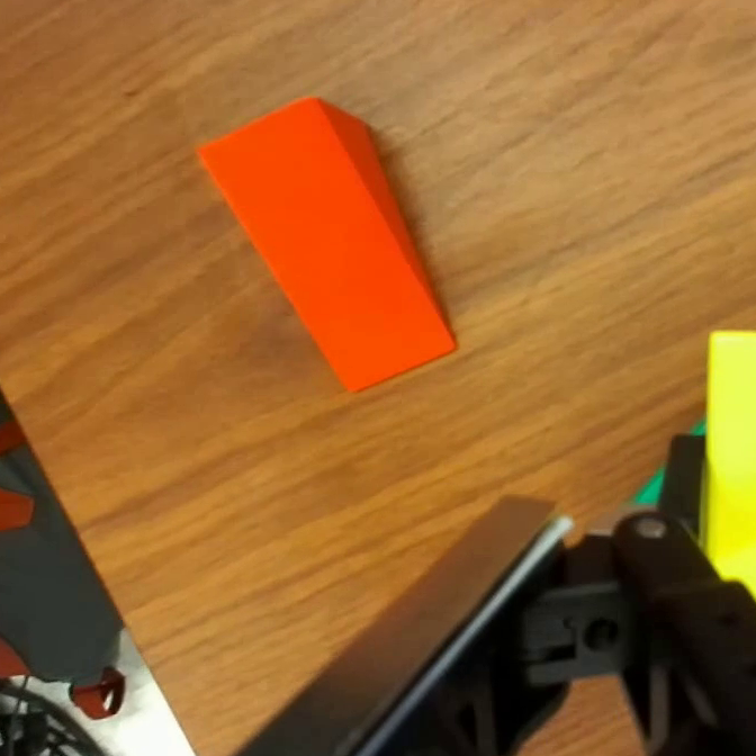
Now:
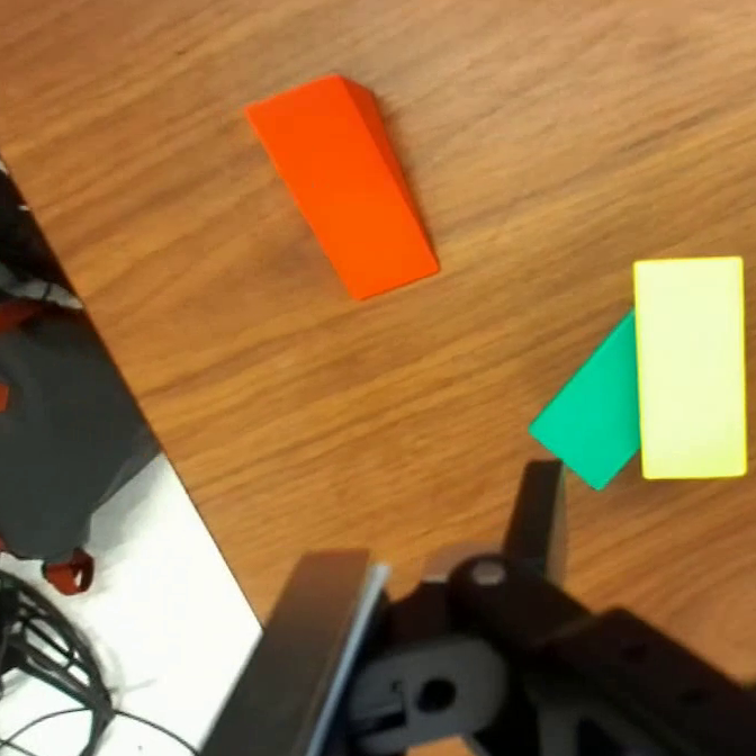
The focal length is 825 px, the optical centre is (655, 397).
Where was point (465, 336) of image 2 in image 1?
[491, 434]
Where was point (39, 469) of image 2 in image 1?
[65, 587]
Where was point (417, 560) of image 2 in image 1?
hidden
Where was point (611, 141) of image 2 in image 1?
[676, 169]
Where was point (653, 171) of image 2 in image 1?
[732, 205]
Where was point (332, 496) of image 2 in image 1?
[324, 651]
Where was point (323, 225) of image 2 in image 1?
[303, 296]
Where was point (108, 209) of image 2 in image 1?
[45, 292]
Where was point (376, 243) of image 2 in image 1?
[372, 317]
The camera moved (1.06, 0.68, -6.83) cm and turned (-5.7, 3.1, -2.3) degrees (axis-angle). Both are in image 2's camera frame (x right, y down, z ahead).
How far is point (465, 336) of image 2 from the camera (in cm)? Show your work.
Match in image 1: (491, 434)
Lens distortion: small
Without the rotation = (491, 434) rotated by (5.7, -3.1, 2.3) degrees = (444, 344)
Disparity in x = 444 - 465 = -21 px
Pixels from centre = 444 - 655 = -211 px
Depth = (focal length × move right - pixels from centre × move ahead) / disparity = (825 × 1.06 - (-211) × (-6.83)) / (-21) = (874.5 - 1441.13) / (-21) = -566.63 / (-21) = 27.0 cm
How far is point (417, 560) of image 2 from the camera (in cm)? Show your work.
Match in image 1: hidden, so can't triangulate
Depth by eye ≈ 28.8 cm
